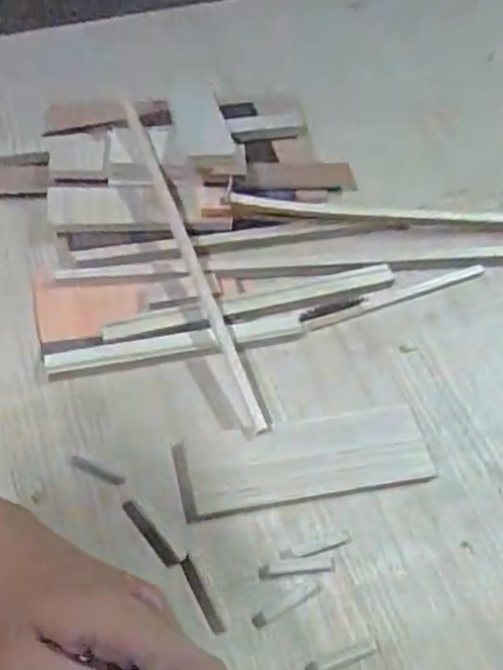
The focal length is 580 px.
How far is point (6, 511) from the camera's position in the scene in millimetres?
271

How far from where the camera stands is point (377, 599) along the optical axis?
0.61 meters

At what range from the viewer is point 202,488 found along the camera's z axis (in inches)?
25.29

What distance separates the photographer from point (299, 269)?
87.2 centimetres

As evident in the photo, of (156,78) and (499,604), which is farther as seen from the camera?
(156,78)

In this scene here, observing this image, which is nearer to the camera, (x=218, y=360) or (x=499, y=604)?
(x=499, y=604)

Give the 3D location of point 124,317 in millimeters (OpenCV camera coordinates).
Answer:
(-171, -21, 779)

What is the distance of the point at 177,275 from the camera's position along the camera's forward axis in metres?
0.82

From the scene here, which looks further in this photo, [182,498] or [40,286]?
[40,286]

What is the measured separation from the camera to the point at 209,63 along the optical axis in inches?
44.50

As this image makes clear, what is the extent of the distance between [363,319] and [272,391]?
7.21 inches

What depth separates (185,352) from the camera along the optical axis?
0.76 meters

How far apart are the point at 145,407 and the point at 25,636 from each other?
50.6 cm

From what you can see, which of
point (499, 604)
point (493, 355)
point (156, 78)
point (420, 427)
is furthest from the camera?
point (156, 78)

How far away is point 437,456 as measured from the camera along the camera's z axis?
722 mm

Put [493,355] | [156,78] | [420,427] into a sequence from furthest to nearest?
[156,78], [493,355], [420,427]

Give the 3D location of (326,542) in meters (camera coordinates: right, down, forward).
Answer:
(0.085, 0.235, 0.638)

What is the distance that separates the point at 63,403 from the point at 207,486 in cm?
21.4

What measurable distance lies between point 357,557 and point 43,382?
437 mm

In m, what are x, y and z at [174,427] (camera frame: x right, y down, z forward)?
(-0.094, 0.112, 0.684)

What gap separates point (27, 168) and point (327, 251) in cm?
45.5

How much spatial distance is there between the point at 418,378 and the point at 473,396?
7.1 cm

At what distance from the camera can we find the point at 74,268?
0.81 m
